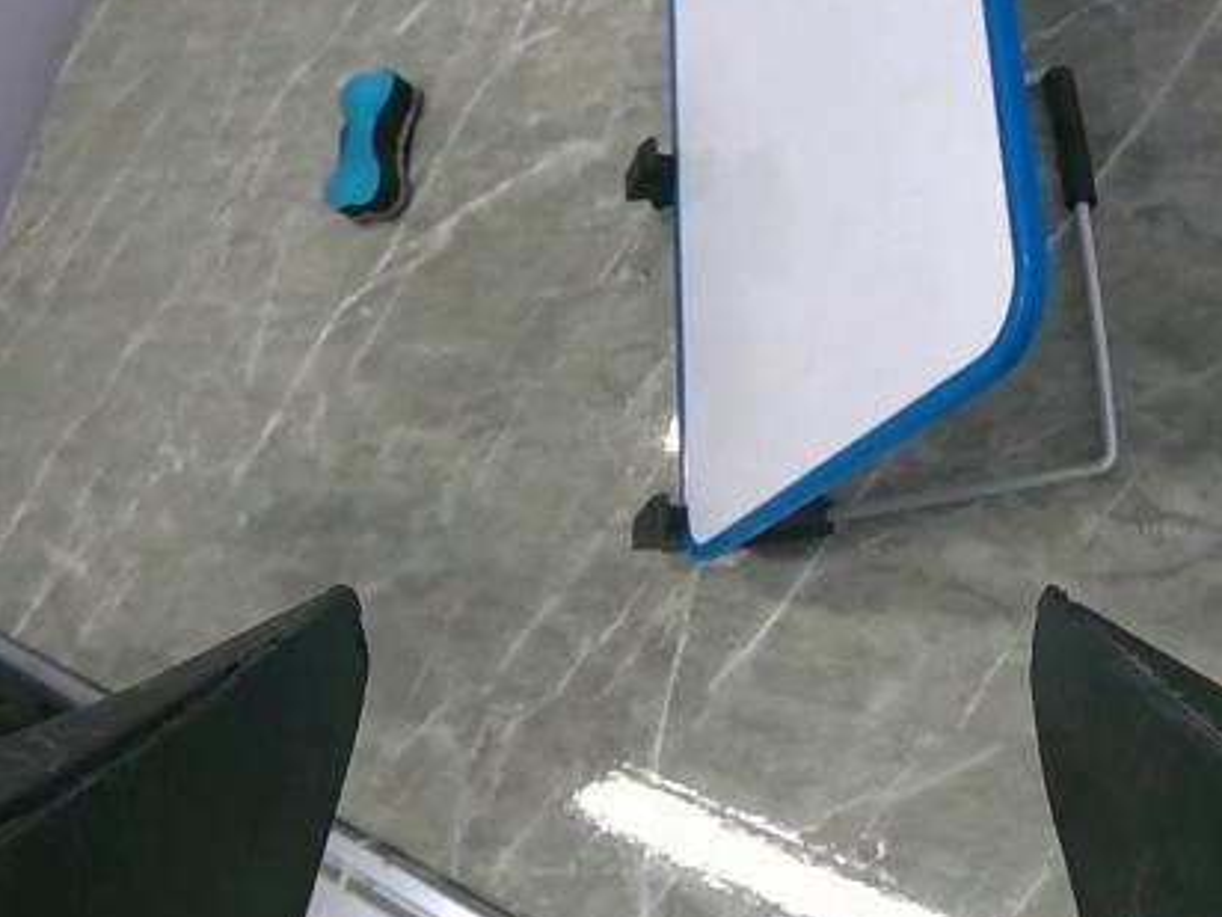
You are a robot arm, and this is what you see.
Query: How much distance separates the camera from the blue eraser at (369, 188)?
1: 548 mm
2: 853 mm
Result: 1
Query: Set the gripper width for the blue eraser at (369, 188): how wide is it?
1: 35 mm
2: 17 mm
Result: 1
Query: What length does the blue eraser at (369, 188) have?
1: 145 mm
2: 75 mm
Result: 2
